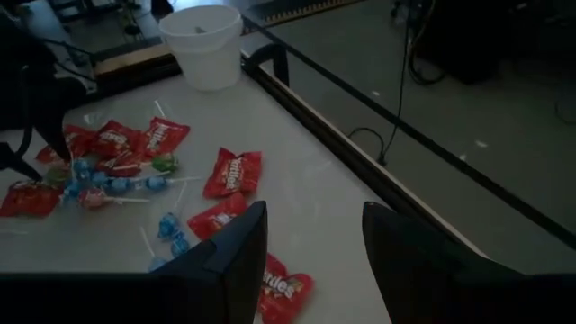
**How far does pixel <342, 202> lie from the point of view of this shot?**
38.1 centimeters

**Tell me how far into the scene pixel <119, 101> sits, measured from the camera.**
56.8 centimeters

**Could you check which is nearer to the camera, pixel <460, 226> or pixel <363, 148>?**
pixel <460, 226>

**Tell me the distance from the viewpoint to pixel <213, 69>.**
54.5 centimeters

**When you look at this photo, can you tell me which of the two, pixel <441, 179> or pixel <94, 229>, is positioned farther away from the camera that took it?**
pixel <441, 179>

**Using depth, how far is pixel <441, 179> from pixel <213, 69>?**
130.8 centimeters

